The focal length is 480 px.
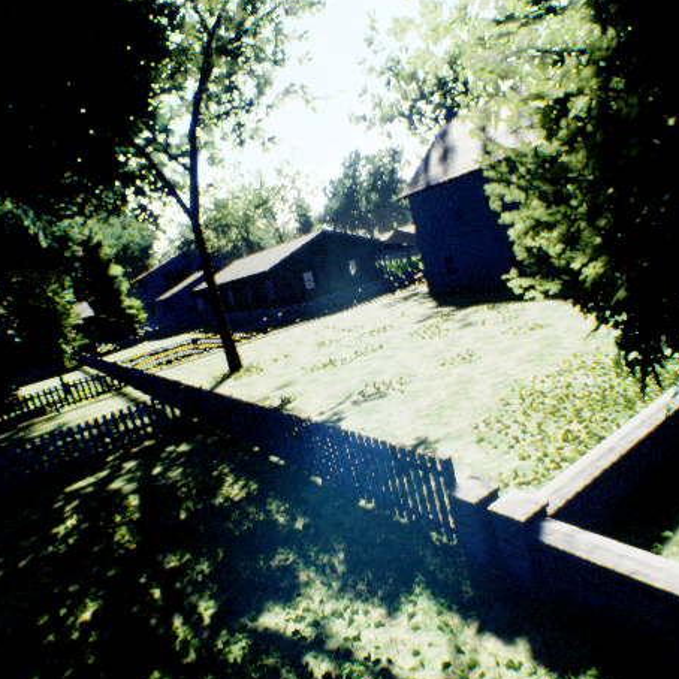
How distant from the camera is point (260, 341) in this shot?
103ft

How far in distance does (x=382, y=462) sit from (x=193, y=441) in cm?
812

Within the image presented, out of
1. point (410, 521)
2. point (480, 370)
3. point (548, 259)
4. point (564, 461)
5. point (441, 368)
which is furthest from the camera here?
point (441, 368)

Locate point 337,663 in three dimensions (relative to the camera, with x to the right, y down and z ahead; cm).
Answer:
(-2, 329, 475)

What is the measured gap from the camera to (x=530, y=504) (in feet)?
15.9

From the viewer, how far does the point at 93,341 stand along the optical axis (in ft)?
158

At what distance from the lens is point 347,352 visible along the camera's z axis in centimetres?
2065

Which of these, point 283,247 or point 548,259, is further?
point 283,247

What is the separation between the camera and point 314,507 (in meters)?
7.99

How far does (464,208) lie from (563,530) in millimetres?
27111

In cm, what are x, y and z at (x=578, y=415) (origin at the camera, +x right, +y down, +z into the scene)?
(448, 143, 883)

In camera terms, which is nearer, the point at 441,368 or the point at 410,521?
the point at 410,521

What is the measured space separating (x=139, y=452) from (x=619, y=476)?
1225 cm

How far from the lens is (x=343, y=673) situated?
458 cm

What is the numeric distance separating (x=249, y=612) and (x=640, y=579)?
4364 mm

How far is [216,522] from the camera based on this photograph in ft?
27.5

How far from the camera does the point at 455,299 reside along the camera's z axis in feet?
92.2

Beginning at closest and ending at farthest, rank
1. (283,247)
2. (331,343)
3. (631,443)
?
(631,443)
(331,343)
(283,247)

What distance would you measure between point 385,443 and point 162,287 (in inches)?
2631

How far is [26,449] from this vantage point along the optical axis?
12.7m

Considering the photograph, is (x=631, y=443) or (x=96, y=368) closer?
(x=631, y=443)

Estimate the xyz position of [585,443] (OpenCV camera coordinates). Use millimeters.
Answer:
(4081, 1733, 7779)

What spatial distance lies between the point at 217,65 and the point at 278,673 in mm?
21158
